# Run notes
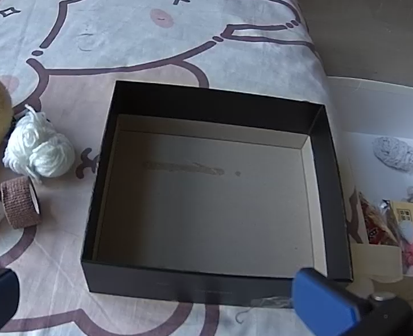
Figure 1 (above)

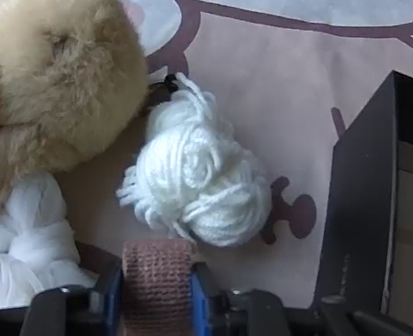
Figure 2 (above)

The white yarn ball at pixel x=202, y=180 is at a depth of 160 millimetres.
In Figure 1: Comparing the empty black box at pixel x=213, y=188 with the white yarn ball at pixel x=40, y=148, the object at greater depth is the empty black box.
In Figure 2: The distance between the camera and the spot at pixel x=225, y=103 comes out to 232 millimetres.
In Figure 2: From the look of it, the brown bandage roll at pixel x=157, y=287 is 125 millimetres from the camera.
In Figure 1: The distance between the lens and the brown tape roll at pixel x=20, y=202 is 323 millimetres.
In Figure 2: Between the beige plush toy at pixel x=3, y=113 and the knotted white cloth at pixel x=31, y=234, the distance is 49 millimetres.
